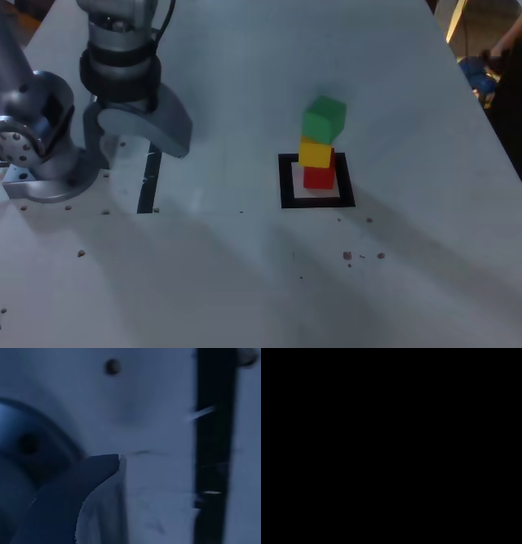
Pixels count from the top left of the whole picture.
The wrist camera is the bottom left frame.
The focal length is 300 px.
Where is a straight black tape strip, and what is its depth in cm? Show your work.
Location: (214, 455)
Edge pixels: (195, 455), (230, 456)
Size in pixels = sqrt((230 - 195)**2 + (456 - 455)**2) = 35 px
Real size ~ 1.9 cm
Depth = focal length * real size / size in pixels = 300 * 1.9 / 35 = 16.3 cm
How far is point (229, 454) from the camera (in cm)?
16.1
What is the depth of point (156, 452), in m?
0.171
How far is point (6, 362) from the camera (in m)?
0.165
